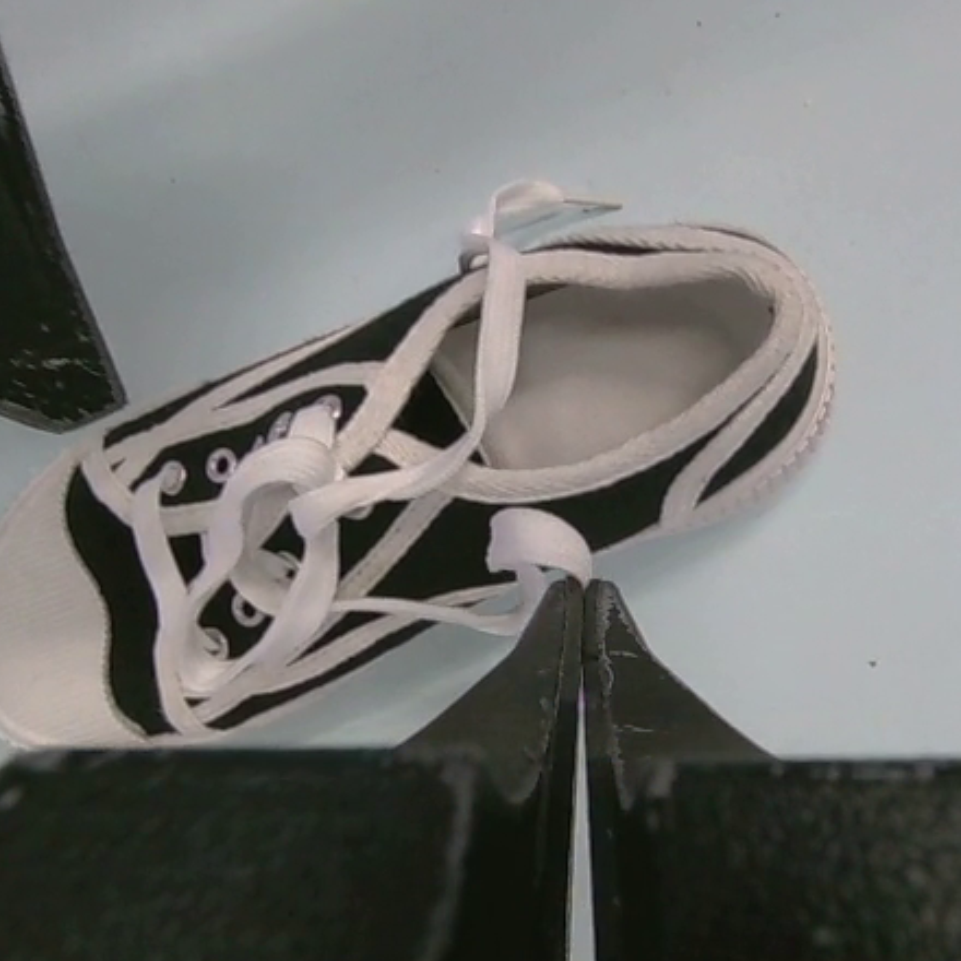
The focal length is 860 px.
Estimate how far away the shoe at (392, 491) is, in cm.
20.7
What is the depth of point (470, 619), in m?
0.197
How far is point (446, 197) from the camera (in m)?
0.257
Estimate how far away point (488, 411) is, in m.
0.168
